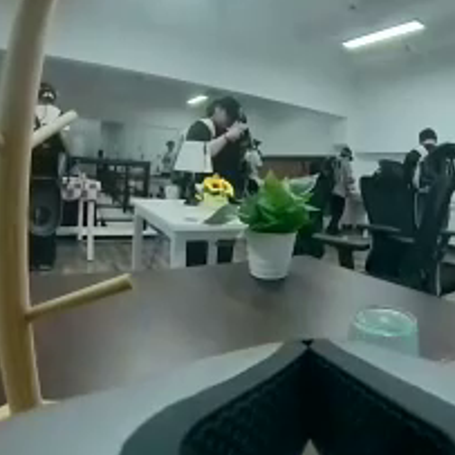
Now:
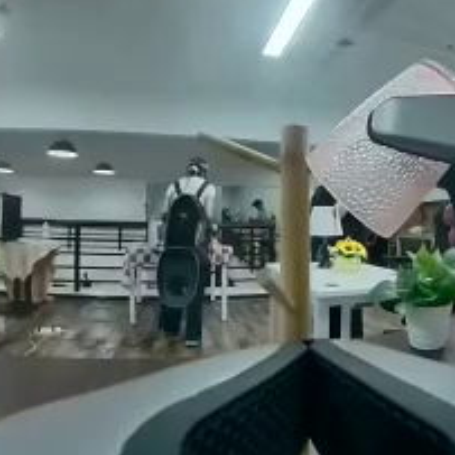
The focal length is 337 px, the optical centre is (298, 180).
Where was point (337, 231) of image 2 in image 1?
[206, 168]
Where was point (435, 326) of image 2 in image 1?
[277, 254]
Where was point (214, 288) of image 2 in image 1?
[81, 227]
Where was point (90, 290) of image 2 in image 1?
out of view
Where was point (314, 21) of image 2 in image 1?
out of view
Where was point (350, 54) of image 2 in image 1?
out of view
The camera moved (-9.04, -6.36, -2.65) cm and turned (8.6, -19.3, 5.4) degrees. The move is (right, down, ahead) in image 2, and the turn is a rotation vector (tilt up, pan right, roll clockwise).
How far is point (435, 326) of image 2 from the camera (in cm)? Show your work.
Same point in image 1: (277, 254)
Lens distortion: too large to triangulate
Depth ≈ 63.6 cm
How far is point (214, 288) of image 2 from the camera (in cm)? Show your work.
Same point in image 1: (81, 227)
Lens distortion: too large to triangulate
Depth ≈ 403.2 cm
